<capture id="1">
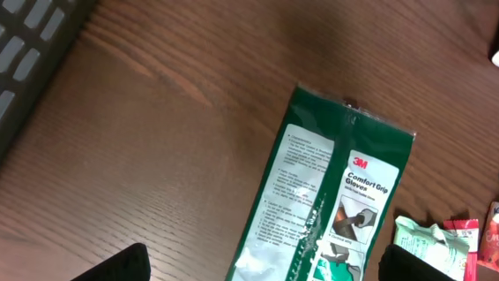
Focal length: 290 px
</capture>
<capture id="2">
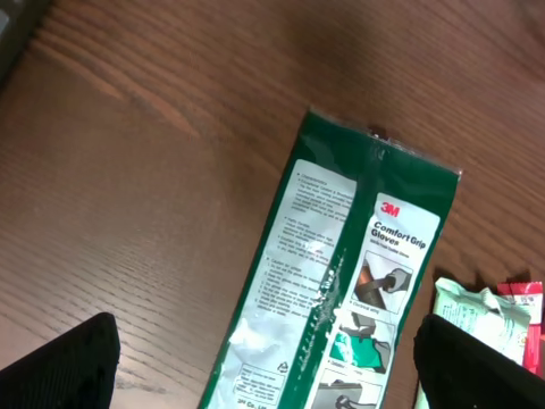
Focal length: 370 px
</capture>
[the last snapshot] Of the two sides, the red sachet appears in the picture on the right.
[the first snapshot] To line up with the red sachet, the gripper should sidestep right.
